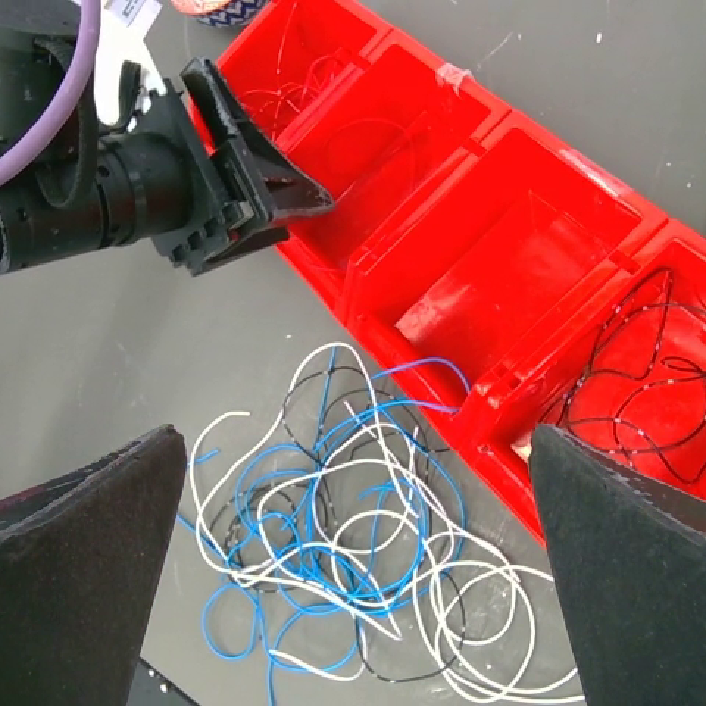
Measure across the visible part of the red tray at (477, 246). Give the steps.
True size ≈ 17.2 cm
Edges: (421, 397), (584, 157)
Size in pixels = √((584 - 421)² + (397 - 157)²) = 290 px
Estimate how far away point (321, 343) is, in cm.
46.5
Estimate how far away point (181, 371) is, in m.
0.51
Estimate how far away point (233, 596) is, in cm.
44.2
